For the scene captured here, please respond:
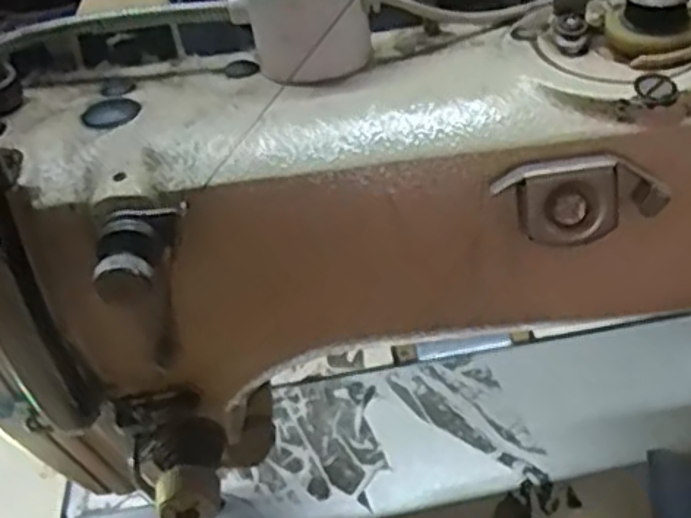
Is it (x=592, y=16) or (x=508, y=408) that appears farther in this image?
(x=508, y=408)

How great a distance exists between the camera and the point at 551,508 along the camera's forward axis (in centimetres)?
39.9

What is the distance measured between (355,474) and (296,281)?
0.689ft

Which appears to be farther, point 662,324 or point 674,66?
point 662,324

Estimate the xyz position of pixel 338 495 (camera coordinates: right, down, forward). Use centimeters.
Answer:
(-0.3, 11.4, 42.2)

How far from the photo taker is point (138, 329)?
0.253 m

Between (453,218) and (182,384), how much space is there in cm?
10.0

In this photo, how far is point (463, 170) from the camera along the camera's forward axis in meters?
0.237

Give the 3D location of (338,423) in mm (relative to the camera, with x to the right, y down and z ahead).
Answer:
(-3, 85, 452)

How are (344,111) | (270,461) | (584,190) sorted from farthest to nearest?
(270,461) > (344,111) > (584,190)

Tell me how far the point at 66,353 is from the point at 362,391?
0.226m

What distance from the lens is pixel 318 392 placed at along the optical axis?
470 millimetres

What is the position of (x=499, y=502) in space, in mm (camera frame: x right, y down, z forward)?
(73, 114, 404)

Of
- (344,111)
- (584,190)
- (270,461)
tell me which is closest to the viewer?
(584,190)

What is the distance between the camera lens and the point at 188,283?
236mm

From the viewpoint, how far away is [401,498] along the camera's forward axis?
41.4 cm

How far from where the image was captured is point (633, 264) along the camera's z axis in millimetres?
248

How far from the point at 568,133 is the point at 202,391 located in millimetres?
139

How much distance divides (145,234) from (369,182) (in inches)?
2.37

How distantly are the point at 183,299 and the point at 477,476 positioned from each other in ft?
0.738

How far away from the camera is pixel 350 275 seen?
0.806 feet

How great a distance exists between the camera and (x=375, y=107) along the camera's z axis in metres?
0.257

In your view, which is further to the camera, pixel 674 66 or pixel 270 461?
pixel 270 461
